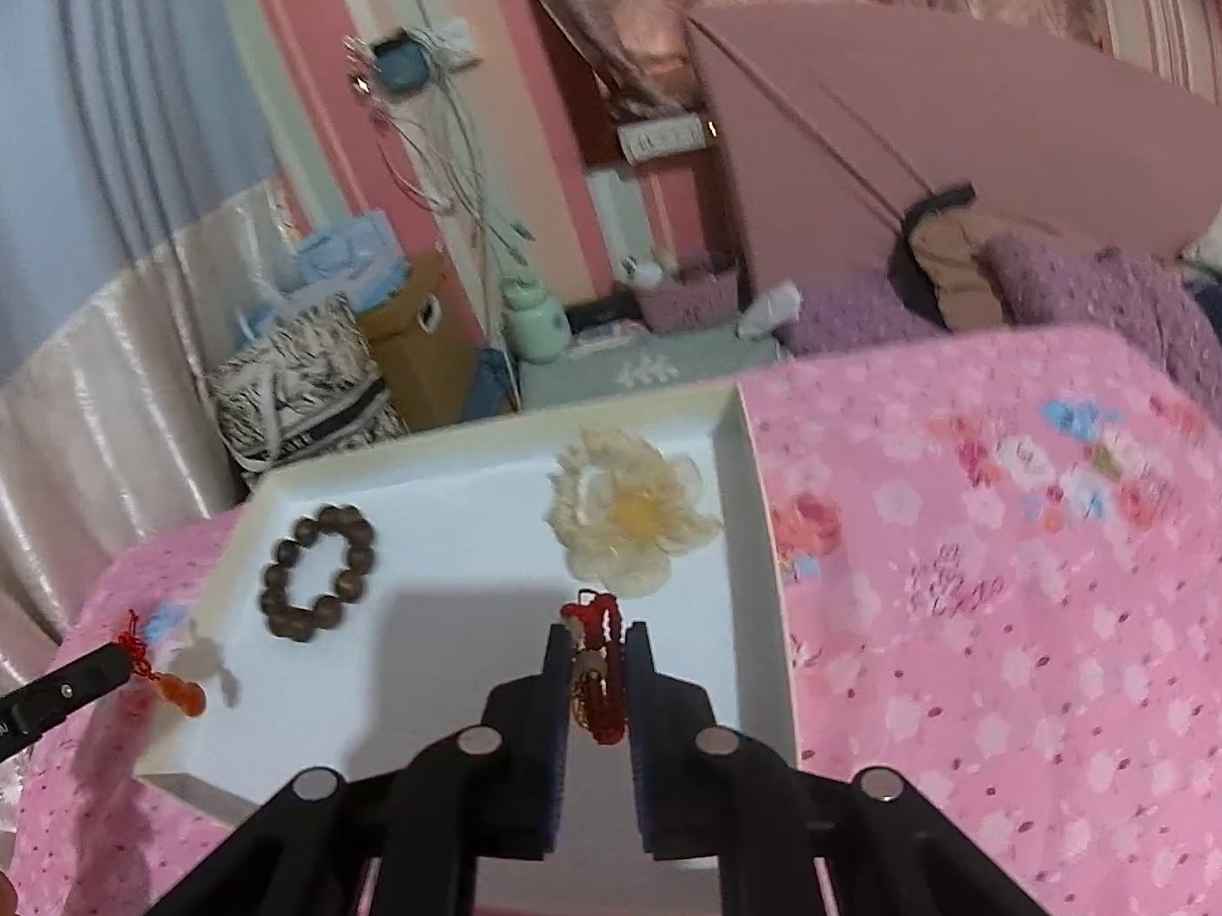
estimated width of the cream flower ornament = 7.4 cm
the pink board depth = 65.3 cm
closest to lens, the pink floral bedspread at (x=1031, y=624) or the white tray = the pink floral bedspread
estimated depth of the cream flower ornament = 24.0 cm
